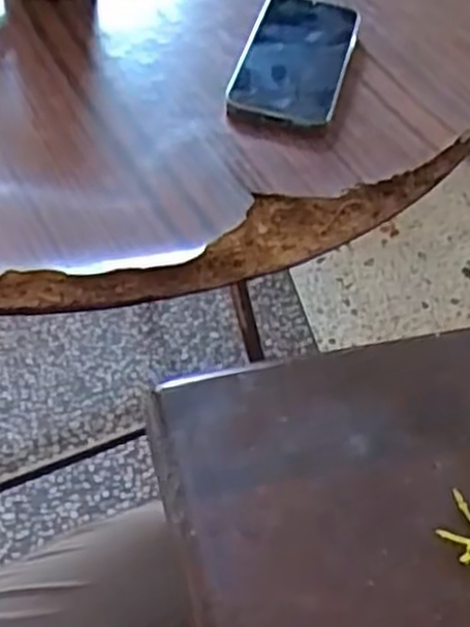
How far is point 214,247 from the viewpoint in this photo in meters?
0.52

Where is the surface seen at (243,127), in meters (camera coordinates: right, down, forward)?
(0.006, -0.135, 0.603)

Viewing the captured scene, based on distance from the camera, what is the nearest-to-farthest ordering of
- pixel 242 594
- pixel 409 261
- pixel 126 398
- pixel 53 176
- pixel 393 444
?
pixel 242 594 → pixel 393 444 → pixel 53 176 → pixel 126 398 → pixel 409 261

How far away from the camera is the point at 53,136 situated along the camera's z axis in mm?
578

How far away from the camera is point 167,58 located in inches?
26.40

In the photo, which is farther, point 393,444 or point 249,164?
point 249,164

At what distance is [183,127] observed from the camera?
1.943 ft

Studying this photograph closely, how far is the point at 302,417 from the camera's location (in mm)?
393

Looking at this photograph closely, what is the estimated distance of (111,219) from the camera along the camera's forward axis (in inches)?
20.89

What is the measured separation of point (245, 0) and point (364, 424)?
18.64 inches

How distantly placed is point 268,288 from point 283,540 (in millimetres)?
1225

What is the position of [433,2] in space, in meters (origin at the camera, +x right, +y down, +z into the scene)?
(0.186, -0.291, 0.770)

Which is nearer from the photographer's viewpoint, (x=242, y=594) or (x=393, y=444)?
(x=242, y=594)

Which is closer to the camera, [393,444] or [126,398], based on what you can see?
[393,444]

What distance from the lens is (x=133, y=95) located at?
0.62 meters

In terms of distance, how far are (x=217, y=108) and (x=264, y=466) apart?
32.7cm

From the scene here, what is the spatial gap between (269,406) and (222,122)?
0.28 metres

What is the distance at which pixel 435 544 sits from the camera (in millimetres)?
352

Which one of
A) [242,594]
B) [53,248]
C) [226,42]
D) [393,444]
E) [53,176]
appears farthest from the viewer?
[226,42]

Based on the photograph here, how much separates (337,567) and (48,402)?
3.499 feet

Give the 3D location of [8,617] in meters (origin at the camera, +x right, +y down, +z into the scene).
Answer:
(-0.143, 0.192, 0.529)

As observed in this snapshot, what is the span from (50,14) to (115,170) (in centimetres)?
20.9

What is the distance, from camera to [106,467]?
4.153 feet
